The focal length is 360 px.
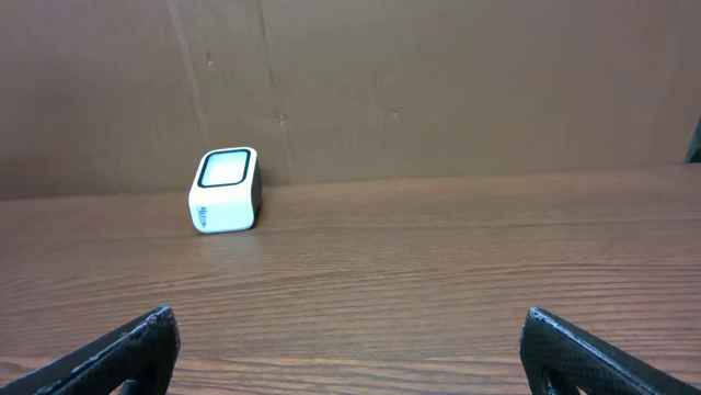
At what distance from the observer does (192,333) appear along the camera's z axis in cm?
34.2

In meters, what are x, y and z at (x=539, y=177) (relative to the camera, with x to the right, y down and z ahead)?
(0.318, -0.031, 0.584)

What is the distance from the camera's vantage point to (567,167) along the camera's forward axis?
0.604 m

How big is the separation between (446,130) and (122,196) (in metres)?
0.618

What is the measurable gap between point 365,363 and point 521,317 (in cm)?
14.9

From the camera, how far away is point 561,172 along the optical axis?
59.4 centimetres

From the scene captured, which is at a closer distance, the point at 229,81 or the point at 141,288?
the point at 141,288

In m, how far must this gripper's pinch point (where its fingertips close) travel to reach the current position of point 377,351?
0.232

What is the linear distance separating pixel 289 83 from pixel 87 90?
1.184ft

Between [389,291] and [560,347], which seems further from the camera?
[389,291]

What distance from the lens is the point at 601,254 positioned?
1.284ft

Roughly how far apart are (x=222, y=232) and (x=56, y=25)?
1.447 ft

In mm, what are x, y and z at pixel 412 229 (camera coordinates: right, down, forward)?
(87, 45, 475)

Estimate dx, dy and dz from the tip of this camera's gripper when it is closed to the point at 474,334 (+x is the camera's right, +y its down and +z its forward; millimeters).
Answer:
(112, 86, 214)

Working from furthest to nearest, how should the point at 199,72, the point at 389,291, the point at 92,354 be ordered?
the point at 199,72
the point at 389,291
the point at 92,354

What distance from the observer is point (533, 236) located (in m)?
0.436

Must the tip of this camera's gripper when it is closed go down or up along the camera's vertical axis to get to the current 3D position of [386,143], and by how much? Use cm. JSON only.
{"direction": "up", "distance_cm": 12.5}

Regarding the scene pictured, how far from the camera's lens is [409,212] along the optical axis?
52.0 centimetres

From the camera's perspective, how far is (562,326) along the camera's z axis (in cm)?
7.9

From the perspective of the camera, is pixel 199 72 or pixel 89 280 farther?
pixel 199 72

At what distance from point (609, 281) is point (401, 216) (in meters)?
0.249

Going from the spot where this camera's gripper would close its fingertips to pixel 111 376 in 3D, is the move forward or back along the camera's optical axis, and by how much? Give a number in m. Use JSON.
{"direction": "back", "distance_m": 0.025}

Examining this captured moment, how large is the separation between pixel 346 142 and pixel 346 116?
1.73 inches

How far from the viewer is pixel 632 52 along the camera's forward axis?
520 mm

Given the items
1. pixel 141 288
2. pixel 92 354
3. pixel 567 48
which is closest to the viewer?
pixel 92 354

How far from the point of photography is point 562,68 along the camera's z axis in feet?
1.765

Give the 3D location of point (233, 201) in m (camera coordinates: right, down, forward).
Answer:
(-0.158, 0.008, 0.494)
